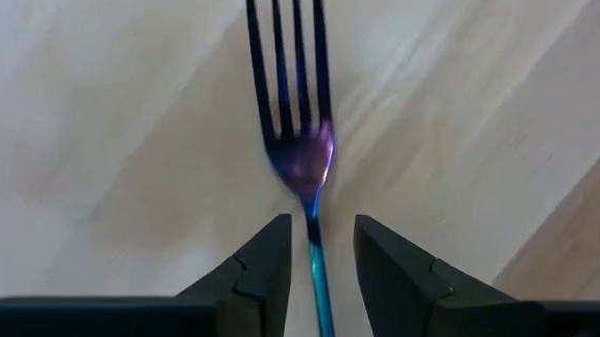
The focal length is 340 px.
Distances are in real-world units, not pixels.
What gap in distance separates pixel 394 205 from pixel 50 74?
12.4 centimetres

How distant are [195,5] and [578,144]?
5.79 inches

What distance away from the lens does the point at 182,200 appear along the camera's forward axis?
117 millimetres

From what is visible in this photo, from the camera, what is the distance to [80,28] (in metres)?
0.107

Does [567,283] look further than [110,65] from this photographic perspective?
Yes

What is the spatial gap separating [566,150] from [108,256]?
0.173 metres

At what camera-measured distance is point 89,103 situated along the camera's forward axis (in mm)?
110

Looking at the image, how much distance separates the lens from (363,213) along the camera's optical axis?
4.85 inches

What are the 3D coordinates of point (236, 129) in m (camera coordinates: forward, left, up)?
(0.115, 0.022, 0.013)

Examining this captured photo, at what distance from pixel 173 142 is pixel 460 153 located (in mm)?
102

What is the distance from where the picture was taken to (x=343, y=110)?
118mm

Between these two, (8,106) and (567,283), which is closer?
(8,106)

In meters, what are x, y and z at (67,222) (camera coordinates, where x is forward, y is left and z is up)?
(0.114, 0.080, -0.019)

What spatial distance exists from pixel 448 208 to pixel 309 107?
0.210 ft

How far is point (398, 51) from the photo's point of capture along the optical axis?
0.383 feet

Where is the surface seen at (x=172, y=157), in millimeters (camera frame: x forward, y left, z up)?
(114, 43, 4)

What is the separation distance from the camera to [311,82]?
11.4 cm

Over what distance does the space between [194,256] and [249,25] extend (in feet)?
0.267

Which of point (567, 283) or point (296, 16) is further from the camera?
point (567, 283)

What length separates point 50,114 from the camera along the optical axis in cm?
10.9

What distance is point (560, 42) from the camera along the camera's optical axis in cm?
12.2
